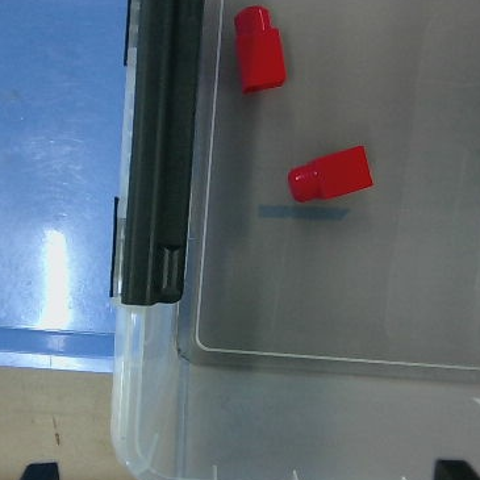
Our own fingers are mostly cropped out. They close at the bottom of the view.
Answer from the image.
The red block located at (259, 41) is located 0.349m from the end effector's fingertips.
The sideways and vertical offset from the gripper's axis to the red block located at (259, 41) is 0.028m right and 0.177m up.
